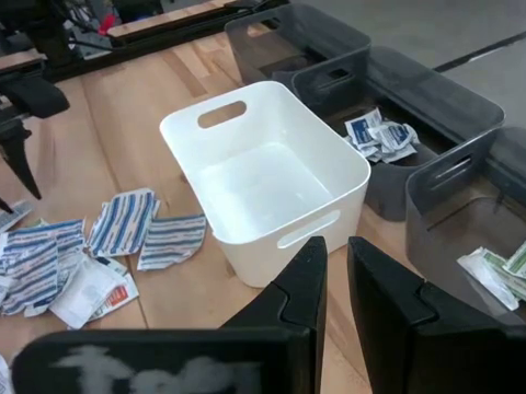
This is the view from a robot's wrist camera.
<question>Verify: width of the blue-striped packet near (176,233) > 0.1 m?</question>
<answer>no</answer>
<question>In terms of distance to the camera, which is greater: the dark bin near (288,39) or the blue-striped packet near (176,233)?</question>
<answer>The dark bin is farther.</answer>
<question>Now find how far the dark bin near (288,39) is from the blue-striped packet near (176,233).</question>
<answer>Best guess: 40.0 cm.</answer>
